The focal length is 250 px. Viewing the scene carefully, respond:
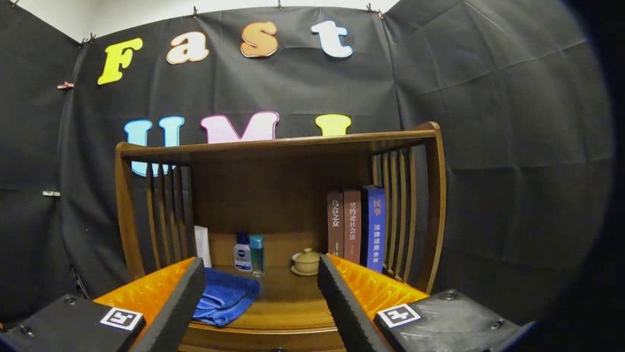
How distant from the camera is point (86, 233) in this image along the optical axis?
0.842 meters

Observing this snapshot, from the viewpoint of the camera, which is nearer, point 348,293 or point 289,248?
point 348,293

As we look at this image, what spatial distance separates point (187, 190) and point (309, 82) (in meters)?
0.791

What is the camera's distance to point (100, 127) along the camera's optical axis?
0.869 m

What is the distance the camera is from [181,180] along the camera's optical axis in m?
0.580

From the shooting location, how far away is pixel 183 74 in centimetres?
98.2

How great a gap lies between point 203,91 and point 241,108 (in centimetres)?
21.8

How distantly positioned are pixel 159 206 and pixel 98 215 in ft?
2.712

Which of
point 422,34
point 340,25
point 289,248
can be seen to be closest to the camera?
point 289,248

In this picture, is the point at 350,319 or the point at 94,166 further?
the point at 94,166

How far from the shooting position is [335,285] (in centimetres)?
11.5

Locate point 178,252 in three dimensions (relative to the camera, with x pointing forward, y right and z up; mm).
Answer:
(520, -319, -229)

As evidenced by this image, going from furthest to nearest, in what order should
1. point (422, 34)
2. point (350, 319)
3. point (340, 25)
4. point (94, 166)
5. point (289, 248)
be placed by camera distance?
point (340, 25) > point (422, 34) > point (94, 166) > point (289, 248) > point (350, 319)

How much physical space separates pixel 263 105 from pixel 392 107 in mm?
636

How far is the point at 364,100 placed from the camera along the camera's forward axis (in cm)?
112.0

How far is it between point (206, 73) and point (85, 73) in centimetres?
81.4

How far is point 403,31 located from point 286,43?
2.317ft

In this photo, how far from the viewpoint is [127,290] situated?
7.8 cm

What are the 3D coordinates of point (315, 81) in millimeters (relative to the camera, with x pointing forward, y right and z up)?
(1088, 30, 508)

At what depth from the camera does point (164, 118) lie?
0.949m

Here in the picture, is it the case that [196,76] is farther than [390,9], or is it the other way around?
[390,9]

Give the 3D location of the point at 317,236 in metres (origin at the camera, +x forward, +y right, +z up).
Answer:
(0.695, 0.020, -0.199)

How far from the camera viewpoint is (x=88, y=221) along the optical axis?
839mm
